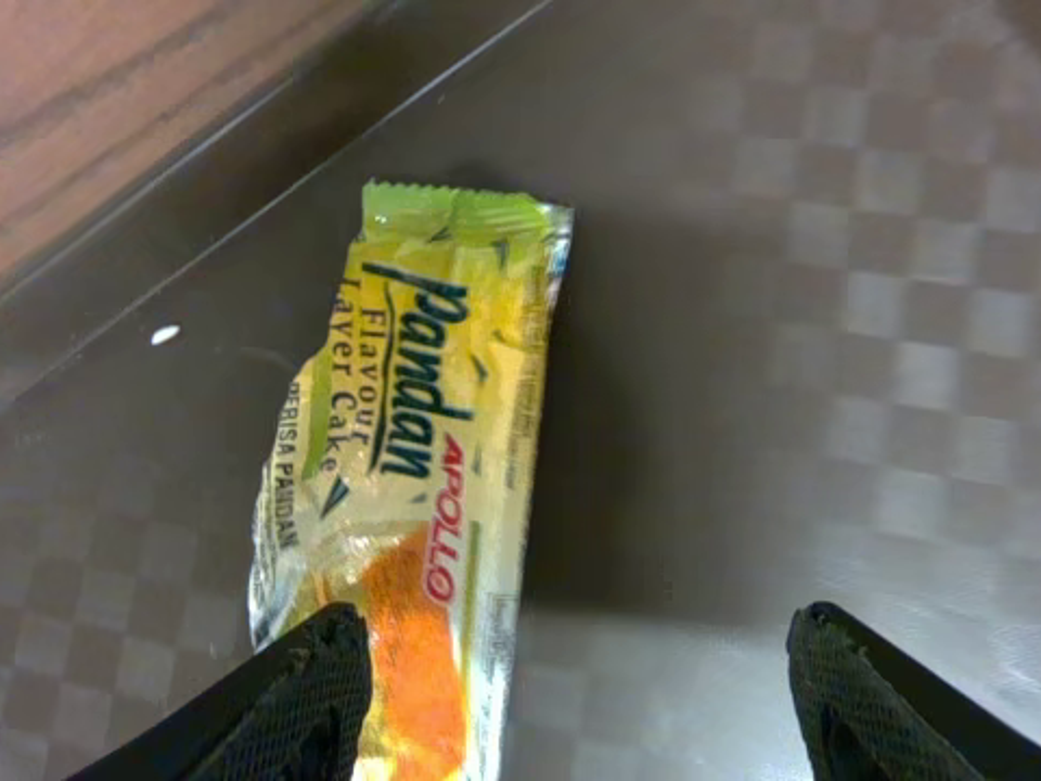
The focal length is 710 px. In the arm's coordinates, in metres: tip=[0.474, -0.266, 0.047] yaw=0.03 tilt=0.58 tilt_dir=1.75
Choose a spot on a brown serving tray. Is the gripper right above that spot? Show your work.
Brown serving tray: pixel (918, 326)
Spot straight below the gripper: (591, 587)
Offset right in the picture ≈ 0.065 m
Offset up in the picture ≈ 0.052 m
Picture right, in the arm's axes = (cos(yaw), sin(yaw)) = (cos(0.03), sin(0.03)) = (1.000, 0.030)
Picture up, in the arm's axes = (-sin(yaw), cos(yaw)) = (-0.030, 1.000)
Move = offset right · picture right + offset up · picture up = 0.065 · (1.000, 0.030) + 0.052 · (-0.030, 1.000) = (0.063, 0.054) m
New position = tip + move = (0.474, -0.266) + (0.063, 0.054) = (0.537, -0.212) m
Length of the move = √(0.063² + 0.054²) = 0.083 m
Lined up (within 0.02 m)? 0.083 ≥ 0.02, so no
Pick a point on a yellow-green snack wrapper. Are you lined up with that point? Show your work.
Yellow-green snack wrapper: pixel (408, 454)
Spot straight below the gripper: (591, 587)
Offset right in the picture ≈ -0.029 m
Offset up in the picture ≈ 0.026 m
Picture right, in the arm's axes = (cos(yaw), sin(yaw)) = (cos(0.03), sin(0.03)) = (1.000, 0.030)
Picture up, in the arm's axes = (-sin(yaw), cos(yaw)) = (-0.030, 1.000)
Move = offset right · picture right + offset up · picture up = -0.029 · (1.000, 0.030) + 0.026 · (-0.030, 1.000) = (-0.030, 0.025) m
New position = tip + move = (0.474, -0.266) + (-0.030, 0.025) = (0.444, -0.241) m
Length of the move = √((-0.030)² + 0.025²) = 0.039 m
Lined up (within 0.02 m)? 0.039 ≥ 0.02, so no
